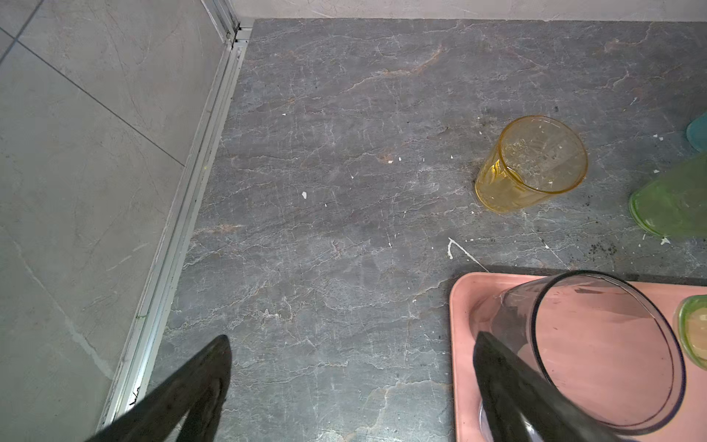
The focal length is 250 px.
Please tell me the depth of pixel (608, 70) as seen from the camera. Round it.
38 centimetres or so.
Estimate the real-world distance between pixel (316, 130) and pixel (594, 384). Round it.
Looks like 38 centimetres.
Report the depth value at pixel (431, 250). Round it.
Around 31 centimetres.
Report the depth value at pixel (211, 268). Round it.
The camera is 32 centimetres from pixel (211, 268).
Pixel (211, 366) and pixel (183, 268): which is further from the camera?
Pixel (183, 268) is further.
So how far away from us is pixel (316, 130) in this picture? Round it.
Somewhere near 38 centimetres.
Less than 7.3 centimetres between the lens and pixel (594, 384)? Write 1 for yes and 0 for no.
0
